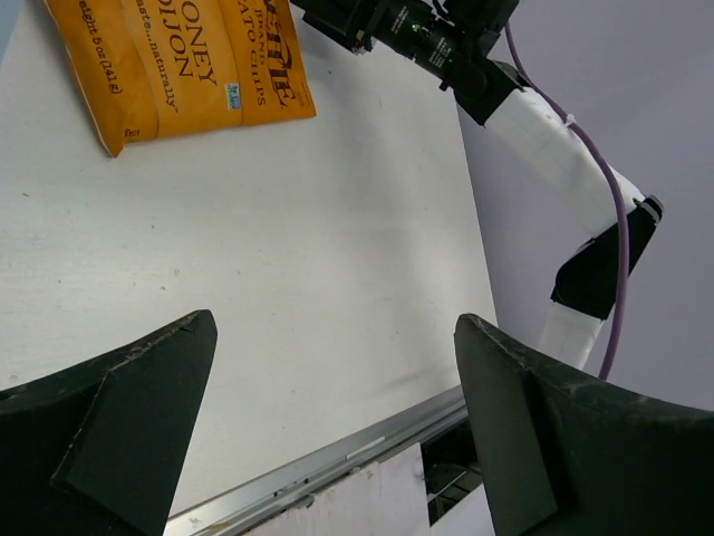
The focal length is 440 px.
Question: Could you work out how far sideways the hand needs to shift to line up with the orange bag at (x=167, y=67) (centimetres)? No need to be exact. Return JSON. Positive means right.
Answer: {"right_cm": -15}

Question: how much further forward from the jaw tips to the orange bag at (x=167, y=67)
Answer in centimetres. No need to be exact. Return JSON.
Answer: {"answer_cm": 29}

